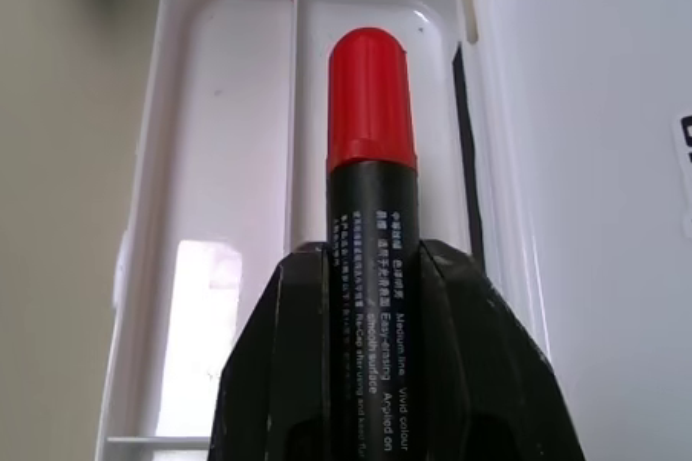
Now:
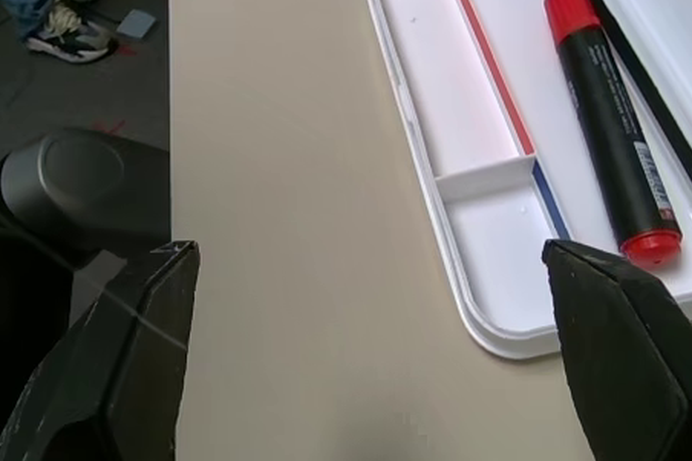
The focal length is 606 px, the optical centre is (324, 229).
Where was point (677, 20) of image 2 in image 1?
[561, 266]
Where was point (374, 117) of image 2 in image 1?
[97, 242]
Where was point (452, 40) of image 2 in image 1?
[256, 150]
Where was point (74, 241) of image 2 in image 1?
out of view
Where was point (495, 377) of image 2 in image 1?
out of view
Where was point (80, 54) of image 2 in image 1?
out of view
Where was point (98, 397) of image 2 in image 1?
on the gripper
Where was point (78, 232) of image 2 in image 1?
out of view
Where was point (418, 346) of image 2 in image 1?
out of view
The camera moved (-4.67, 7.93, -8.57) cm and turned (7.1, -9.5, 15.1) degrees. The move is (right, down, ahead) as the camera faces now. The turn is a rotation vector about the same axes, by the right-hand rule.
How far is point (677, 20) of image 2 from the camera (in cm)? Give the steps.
Same point in image 1: (561, 266)
Lens distortion: small
With the camera's turn undone = (561, 266) rotated by (-7.1, 9.5, -15.1) degrees = (700, 264)
Disparity in y = 264 - 20 = 244 px
Pixels from centre = 264 - 229 = 35 px
Depth = (focal length * move down - pixels from centre * move ahead) / disparity = (606 * 7.93 - 35 * (-8.57)) / 244 = (4805.58 - (-299.95)) / 244 = 5105.53 / 244 = 20.9 cm
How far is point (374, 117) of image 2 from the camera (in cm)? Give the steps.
Same point in image 1: (97, 242)
Lens distortion: small
With the camera's turn undone = (97, 242) rotated by (-7.1, 9.5, -15.1) degrees = (223, 359)
Disparity in y = 359 - 117 = 242 px
Pixels from centre = 359 - 229 = 130 px
Depth = (focal length * move down - pixels from centre * move ahead) / disparity = (606 * 7.93 - 130 * (-8.57)) / 242 = (4805.58 - (-1114.1)) / 242 = 5919.68 / 242 = 24.5 cm
